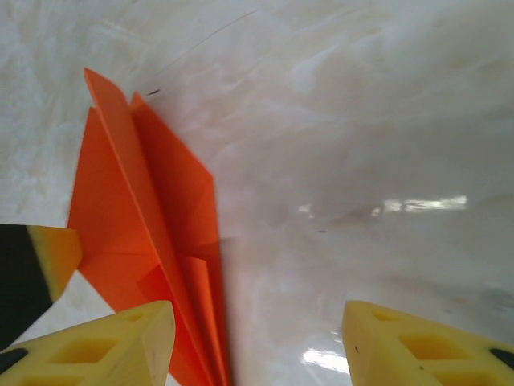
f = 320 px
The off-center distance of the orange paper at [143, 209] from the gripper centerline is 5.8 centimetres to the left.
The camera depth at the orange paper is 15.8 centimetres.
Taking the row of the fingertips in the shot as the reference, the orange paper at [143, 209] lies above it.
